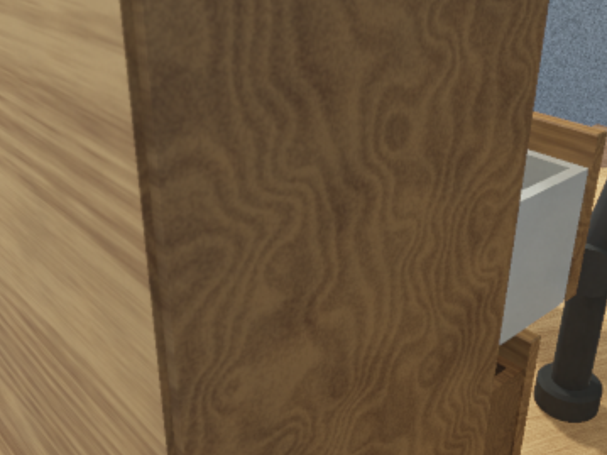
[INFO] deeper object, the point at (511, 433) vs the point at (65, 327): point at (511, 433)
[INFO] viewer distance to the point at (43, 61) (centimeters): 24.1
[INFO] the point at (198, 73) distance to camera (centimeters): 20.7
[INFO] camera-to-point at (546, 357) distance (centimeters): 89.0
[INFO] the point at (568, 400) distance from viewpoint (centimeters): 77.2
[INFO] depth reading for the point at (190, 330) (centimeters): 24.0
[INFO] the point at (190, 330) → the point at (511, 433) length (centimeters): 34.2
